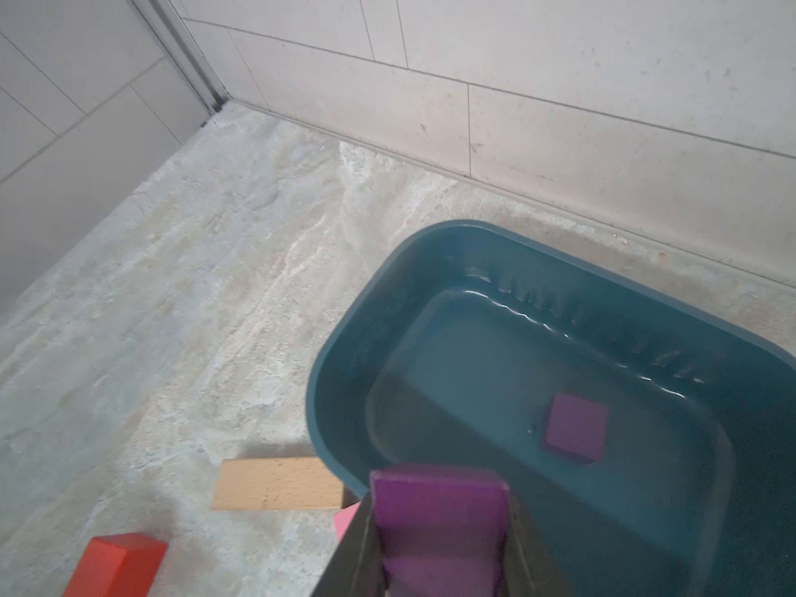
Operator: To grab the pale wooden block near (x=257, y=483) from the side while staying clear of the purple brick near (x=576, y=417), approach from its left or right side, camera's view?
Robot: left
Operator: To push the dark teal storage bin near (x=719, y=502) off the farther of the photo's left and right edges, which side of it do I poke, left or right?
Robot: right
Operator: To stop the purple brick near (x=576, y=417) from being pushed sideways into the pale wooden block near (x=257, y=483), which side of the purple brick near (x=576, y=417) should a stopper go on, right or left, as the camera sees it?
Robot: left
